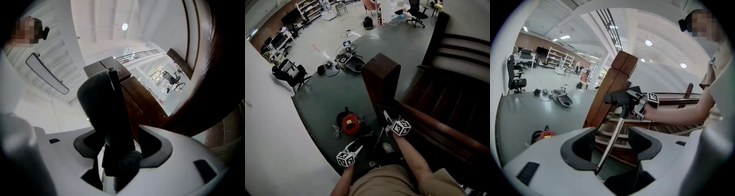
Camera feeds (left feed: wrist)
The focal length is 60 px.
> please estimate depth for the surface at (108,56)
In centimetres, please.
About 367.5cm from the camera.
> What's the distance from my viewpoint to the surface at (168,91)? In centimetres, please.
319.1cm.
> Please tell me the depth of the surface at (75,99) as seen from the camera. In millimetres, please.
Around 2068mm.
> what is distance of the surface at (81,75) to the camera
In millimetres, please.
1442mm from the camera.
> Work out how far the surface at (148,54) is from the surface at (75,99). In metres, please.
roughly 5.840m
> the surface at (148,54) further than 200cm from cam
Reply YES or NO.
YES
